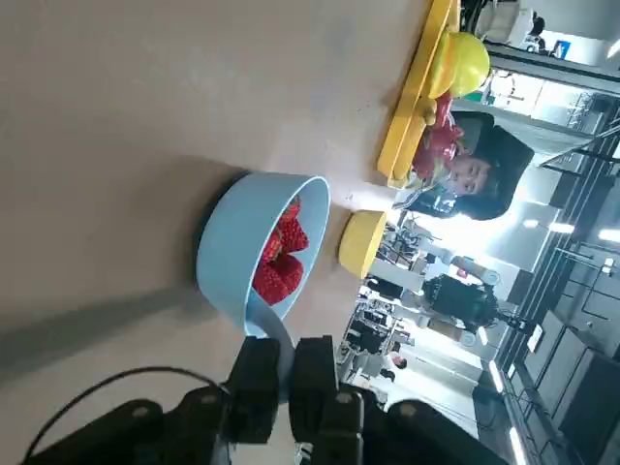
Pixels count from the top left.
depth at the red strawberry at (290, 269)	275 mm
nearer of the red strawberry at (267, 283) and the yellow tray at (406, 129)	the red strawberry
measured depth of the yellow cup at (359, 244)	572 mm
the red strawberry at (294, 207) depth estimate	268 mm
